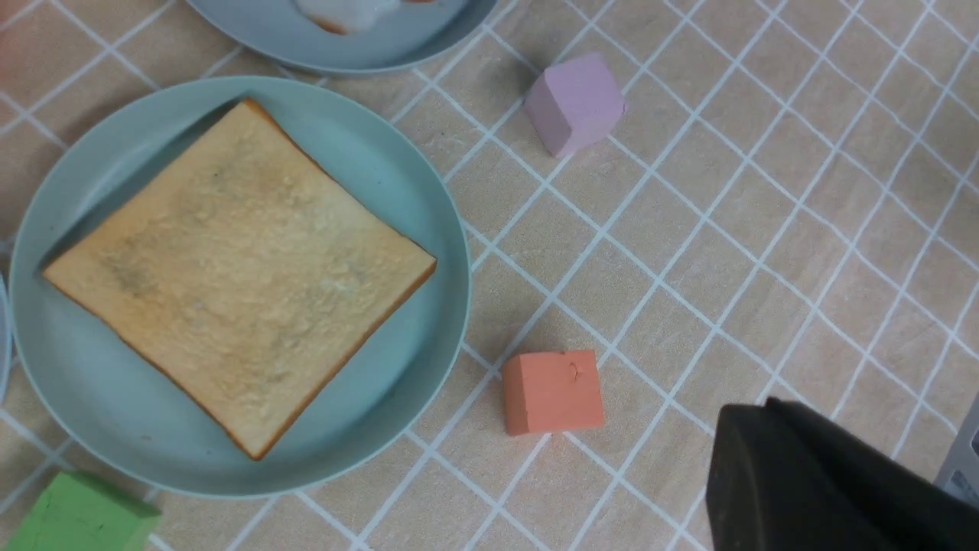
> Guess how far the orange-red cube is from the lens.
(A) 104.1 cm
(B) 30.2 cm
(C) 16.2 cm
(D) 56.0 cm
B
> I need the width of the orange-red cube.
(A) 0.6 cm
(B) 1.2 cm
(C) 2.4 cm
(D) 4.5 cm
D
